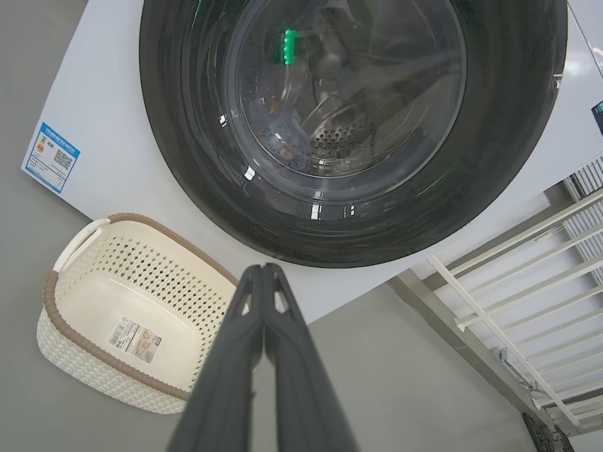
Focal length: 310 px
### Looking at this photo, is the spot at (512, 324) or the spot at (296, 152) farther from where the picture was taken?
spot at (512, 324)

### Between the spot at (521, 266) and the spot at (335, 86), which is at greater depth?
spot at (521, 266)

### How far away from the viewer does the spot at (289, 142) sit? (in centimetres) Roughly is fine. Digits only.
42

